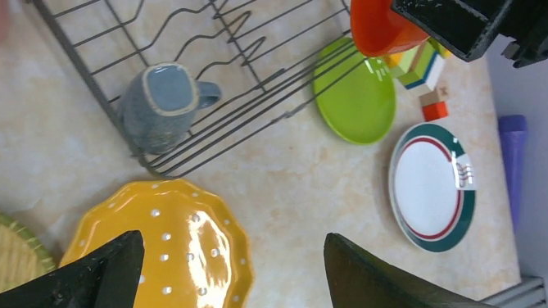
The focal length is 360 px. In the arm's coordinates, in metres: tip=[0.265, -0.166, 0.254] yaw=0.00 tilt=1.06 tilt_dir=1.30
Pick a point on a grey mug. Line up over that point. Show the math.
Grey mug: at (160, 102)
Going straight down, the gripper lands at: (131, 242)
Offset right in the image ≈ -0.002 m
Offset up in the image ≈ 0.105 m
Image right, in the arm's axes = (cos(yaw), sin(yaw)) = (cos(0.00), sin(0.00)) = (1.000, 0.000)
Image up, in the arm's axes = (-sin(yaw), cos(yaw)) = (0.000, 1.000)
Move = offset right × image right + offset up × image up = -0.002 × (1.000, 0.000) + 0.105 × (0.000, 1.000) = (-0.002, 0.105) m
Target = tip + move = (0.265, -0.166) + (-0.002, 0.105) = (0.263, -0.061) m
Length of the move = √((-0.002)² + 0.105²) = 0.105 m
Lined up before moving (within 0.02 m)? 0.105 ≥ 0.02, so no
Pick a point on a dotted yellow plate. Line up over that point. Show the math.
Dotted yellow plate: at (181, 270)
Going straight down, the gripper lands at: (131, 242)
Offset right in the image ≈ 0.051 m
Offset up in the image ≈ -0.030 m
Image right, in the arm's axes = (cos(yaw), sin(yaw)) = (cos(0.00), sin(0.00)) = (1.000, 0.000)
Image up, in the arm's axes = (-sin(yaw), cos(yaw)) = (0.000, 1.000)
Move = offset right × image right + offset up × image up = 0.051 × (1.000, 0.000) + (-0.030) × (0.000, 1.000) = (0.051, -0.030) m
Target = tip + move = (0.265, -0.166) + (0.051, -0.030) = (0.316, -0.196) m
Length of the move = √(0.051² + (-0.030)²) = 0.059 m
Lined up before moving (within 0.02 m)? 0.059 ≥ 0.02, so no
